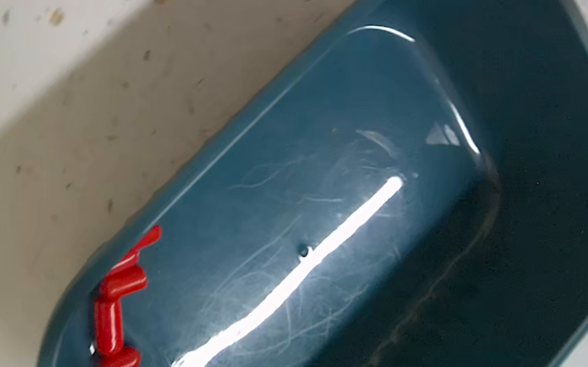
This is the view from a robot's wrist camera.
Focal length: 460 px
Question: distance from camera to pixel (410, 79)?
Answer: 0.257 m

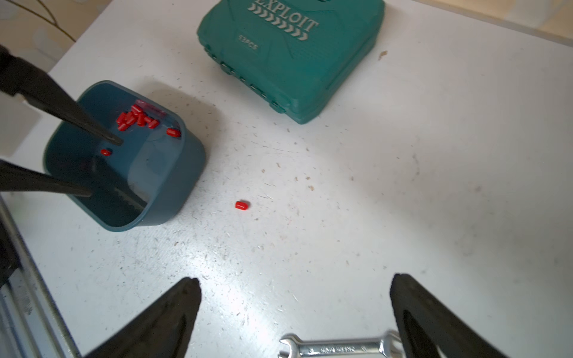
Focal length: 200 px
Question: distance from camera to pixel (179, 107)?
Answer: 0.364 m

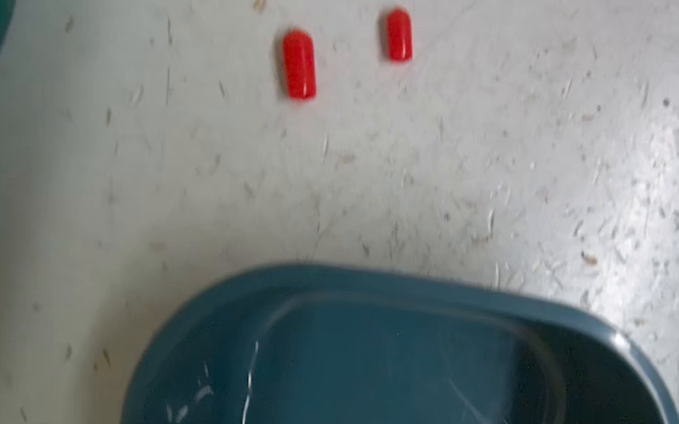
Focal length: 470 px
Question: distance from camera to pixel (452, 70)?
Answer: 0.189 m

